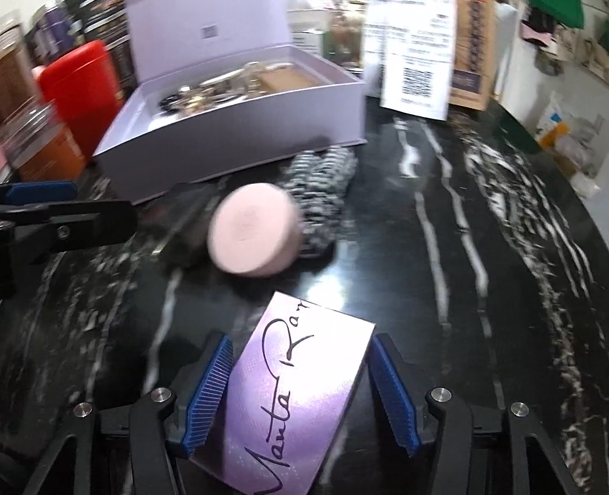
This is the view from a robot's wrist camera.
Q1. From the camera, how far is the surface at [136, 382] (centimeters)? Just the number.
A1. 12.1

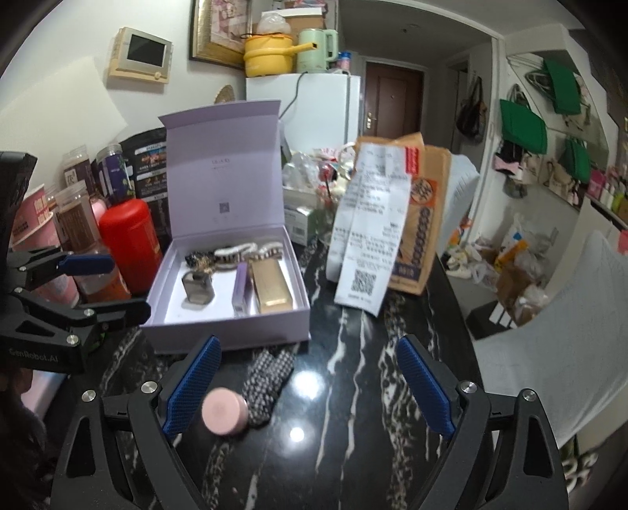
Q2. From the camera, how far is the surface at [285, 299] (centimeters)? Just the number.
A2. 32.1

